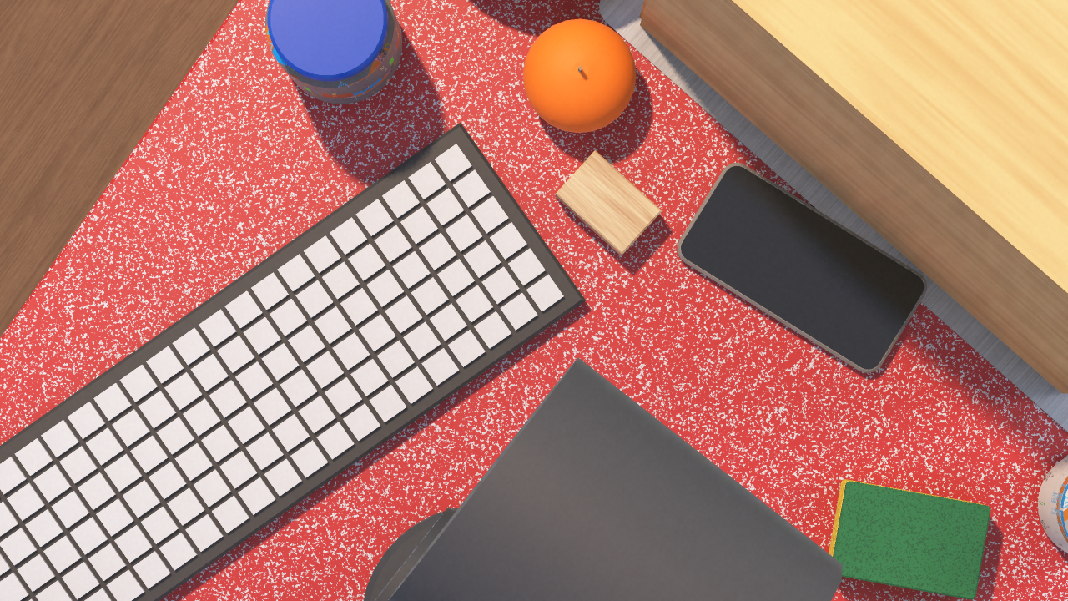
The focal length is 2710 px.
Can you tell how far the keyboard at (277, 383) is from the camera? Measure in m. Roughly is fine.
Somewhere near 1.6 m.
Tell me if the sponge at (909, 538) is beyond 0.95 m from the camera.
Yes
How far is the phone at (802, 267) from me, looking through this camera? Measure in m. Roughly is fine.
Estimated at 1.6 m.
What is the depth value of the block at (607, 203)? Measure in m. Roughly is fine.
Maybe 1.6 m.
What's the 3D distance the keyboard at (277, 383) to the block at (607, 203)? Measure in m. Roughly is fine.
Best guess: 0.2 m.
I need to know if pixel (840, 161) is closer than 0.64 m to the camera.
No
